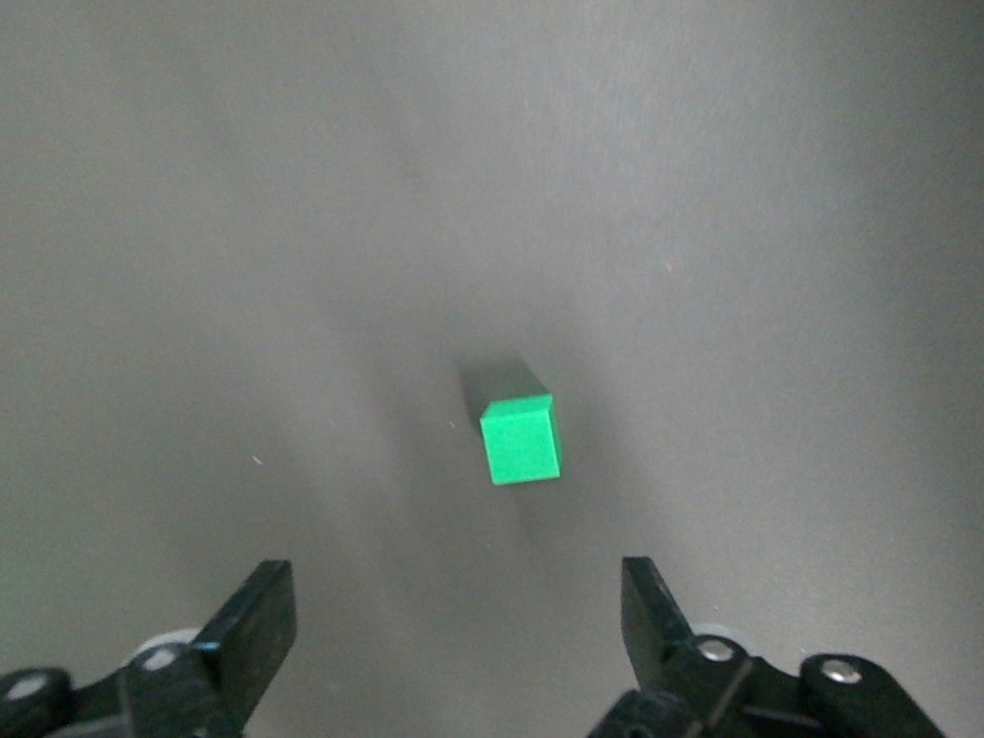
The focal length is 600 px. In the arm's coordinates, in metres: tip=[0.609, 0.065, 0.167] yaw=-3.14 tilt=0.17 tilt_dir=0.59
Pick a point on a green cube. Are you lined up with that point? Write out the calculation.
Green cube: at (520, 434)
Going straight down, the gripper lands at: (516, 447)
Gap right in the picture ≈ 0.003 m
Gap up in the picture ≈ 0.007 m
Picture right, in the arm's axes = (cos(yaw), sin(yaw)) = (cos(-3.14), sin(-3.14)) = (-1.000, -0.002)
Picture up, in the arm's axes = (-sin(yaw), cos(yaw)) = (0.002, -1.000)
Move = gap right * picture right + gap up * picture up = 0.003 * (-1.000, -0.002) + 0.007 * (0.002, -1.000) = (-0.003, -0.007) m
Target = tip + move = (0.609, 0.065) + (-0.003, -0.007) = (0.606, 0.058) m
Length of the move = sqrt((-0.003)^2 + (-0.007)^2) = 0.008 m
Lined up (within 0.02 m)? 0.008 < 0.02, so yes
